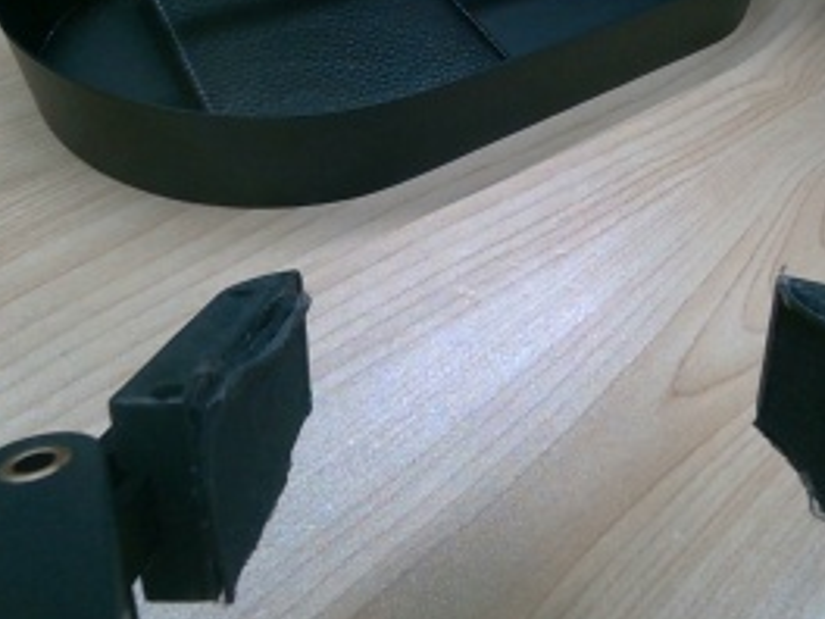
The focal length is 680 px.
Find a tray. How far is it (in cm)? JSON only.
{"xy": [323, 151], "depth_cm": 17.4}
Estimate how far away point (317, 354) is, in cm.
15.5
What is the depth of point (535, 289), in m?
0.174
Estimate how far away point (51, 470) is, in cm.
6.2
